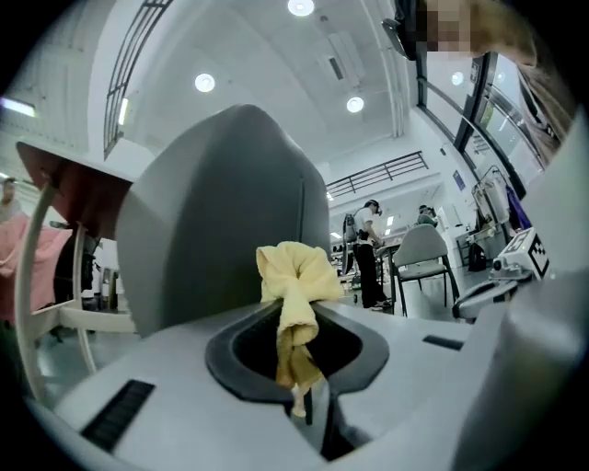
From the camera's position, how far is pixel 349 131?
467.9cm

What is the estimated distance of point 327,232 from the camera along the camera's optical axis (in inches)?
13.39

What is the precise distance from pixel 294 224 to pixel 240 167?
117 mm

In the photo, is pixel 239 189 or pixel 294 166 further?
pixel 294 166

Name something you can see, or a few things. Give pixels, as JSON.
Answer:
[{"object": "cloth", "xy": [293, 277]}]

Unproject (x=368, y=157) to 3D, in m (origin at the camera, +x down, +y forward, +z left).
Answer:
(-2.845, 4.497, -2.841)

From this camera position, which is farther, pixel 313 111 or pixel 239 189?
pixel 313 111

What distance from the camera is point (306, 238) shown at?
253mm

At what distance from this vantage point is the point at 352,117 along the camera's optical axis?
4.198 m

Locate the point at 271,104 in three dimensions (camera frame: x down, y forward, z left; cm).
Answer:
(-448.0, 377.8, 73.7)

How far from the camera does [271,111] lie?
13.261ft

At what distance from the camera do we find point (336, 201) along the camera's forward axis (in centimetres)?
459.5

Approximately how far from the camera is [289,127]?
15.501 feet

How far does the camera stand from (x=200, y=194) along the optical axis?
0.384 feet

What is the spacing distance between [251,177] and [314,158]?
6463mm

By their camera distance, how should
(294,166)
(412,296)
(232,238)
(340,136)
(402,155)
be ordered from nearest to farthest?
(232,238)
(294,166)
(412,296)
(402,155)
(340,136)

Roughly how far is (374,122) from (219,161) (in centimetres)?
667.3

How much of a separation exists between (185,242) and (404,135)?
6.609m
